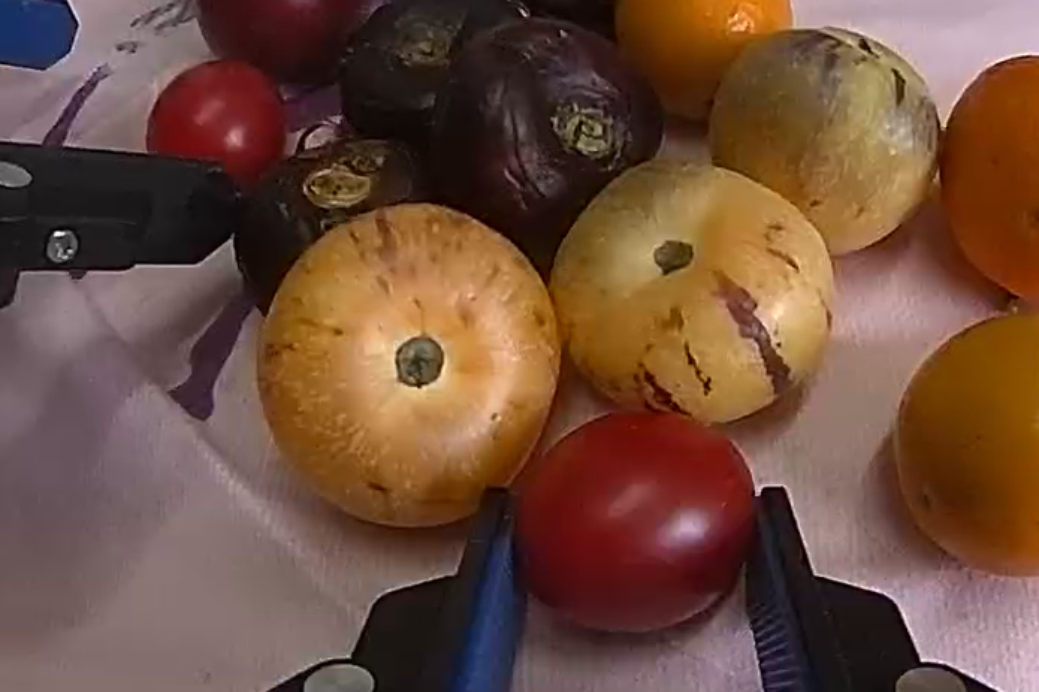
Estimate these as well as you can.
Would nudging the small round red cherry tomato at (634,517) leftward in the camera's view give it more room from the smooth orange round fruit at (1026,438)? Yes
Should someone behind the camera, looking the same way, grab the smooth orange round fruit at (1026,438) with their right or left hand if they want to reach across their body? Left
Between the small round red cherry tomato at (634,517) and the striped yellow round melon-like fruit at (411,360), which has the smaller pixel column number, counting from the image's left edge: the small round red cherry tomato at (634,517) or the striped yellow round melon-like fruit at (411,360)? The striped yellow round melon-like fruit
